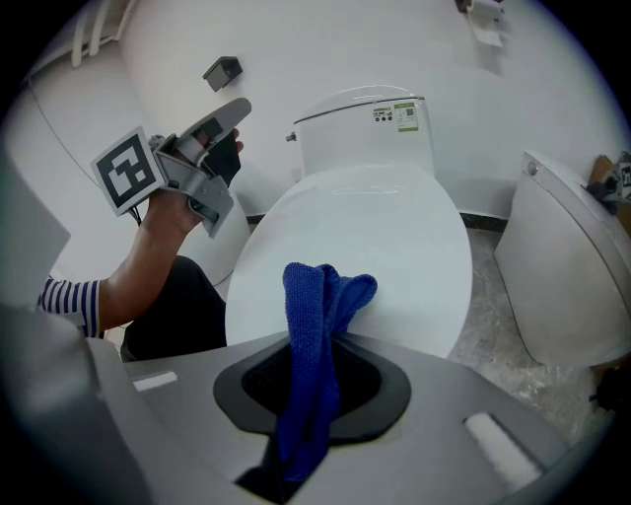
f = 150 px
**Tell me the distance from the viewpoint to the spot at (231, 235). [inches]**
~35.2 in.

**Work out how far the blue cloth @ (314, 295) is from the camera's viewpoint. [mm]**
~87 mm.

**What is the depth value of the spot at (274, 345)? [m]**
~0.076 m.

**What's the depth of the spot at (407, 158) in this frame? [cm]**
~30.8 cm.

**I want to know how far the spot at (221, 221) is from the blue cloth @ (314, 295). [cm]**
~15.7 cm.

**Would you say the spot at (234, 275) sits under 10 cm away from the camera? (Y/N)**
N.

